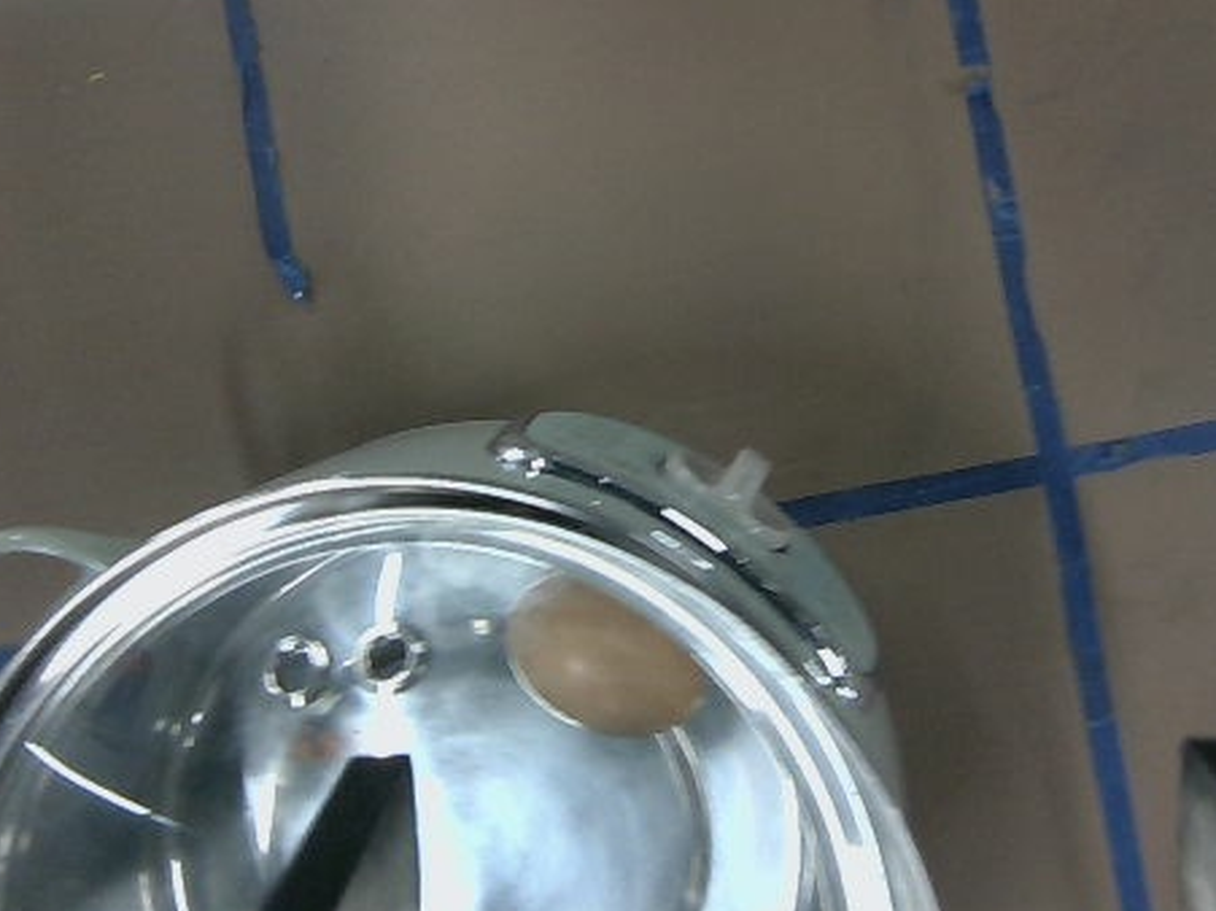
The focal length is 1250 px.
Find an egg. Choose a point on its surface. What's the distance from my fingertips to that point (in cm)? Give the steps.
Where the fingertips would meet: at (790, 780), depth ≈ 16.0 cm
Egg: at (605, 664), depth ≈ 33.8 cm
Ahead = object depth - fingertip depth = 33.8 - 16.0 = 17.8 cm
Right of the fingertips ≈ -3.8 cm
Down from the fingertips ≈ 3.6 cm
Distance = √(ahead² + right² + down²) = √(17.8² + (-3.8)² + 3.6²) = 18.6 cm
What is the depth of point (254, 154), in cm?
42.5
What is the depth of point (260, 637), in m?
0.363
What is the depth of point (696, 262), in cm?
41.4
